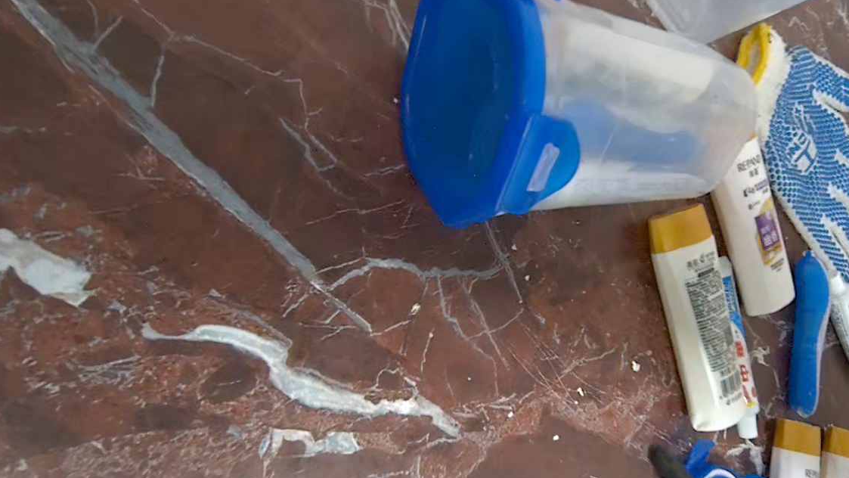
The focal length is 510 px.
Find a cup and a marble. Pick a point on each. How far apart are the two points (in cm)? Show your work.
Cup: pixel (550, 107), depth: about 15.9 cm
Marble: pixel (161, 206), depth: about 17.3 cm
Offset in the image plane: about 13.4 cm
Depth offset = 17.3 - 15.9 = 1.4 cm
Distance = sqrt(offset in the image plane^2 + depth offset^2) = sqrt(13.4^2 + 1.4^2) = 13.5 cm
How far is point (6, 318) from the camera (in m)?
0.151
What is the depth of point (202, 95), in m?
0.180
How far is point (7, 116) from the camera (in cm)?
15.3
